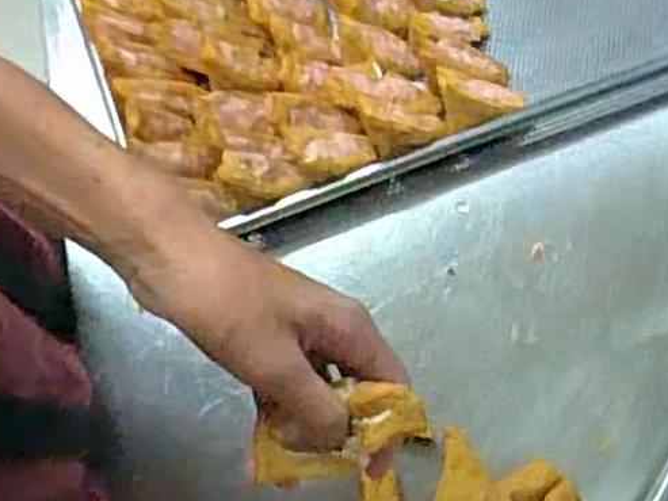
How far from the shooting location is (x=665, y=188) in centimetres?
64.8

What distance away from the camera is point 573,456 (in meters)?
0.566

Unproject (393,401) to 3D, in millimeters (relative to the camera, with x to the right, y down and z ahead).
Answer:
(30, 74, 397)

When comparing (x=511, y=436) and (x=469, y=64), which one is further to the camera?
(x=469, y=64)

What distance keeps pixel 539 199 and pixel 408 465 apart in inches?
9.52

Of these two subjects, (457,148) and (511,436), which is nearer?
(511,436)

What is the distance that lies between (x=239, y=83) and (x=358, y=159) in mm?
122

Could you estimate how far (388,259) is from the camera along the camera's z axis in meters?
0.646

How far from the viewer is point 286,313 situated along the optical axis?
373mm

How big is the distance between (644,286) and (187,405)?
0.365 m

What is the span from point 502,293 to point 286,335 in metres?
0.301

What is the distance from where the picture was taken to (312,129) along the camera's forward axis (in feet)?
2.168

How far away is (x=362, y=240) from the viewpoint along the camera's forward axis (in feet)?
2.133

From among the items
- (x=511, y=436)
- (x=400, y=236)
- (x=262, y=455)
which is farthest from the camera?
(x=400, y=236)

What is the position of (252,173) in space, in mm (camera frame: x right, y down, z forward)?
(-57, -55, 630)

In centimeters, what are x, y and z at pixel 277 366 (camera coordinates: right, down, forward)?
(-2.5, 5.3, 37.7)

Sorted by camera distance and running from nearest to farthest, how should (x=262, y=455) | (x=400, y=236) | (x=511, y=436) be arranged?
(x=262, y=455) < (x=511, y=436) < (x=400, y=236)

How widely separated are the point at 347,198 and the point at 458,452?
227 mm

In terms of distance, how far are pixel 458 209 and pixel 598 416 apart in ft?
0.655

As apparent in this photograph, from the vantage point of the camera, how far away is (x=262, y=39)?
737mm

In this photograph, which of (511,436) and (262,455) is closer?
(262,455)

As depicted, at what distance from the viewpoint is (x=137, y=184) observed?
1.232 feet

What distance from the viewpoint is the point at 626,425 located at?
1.868 feet
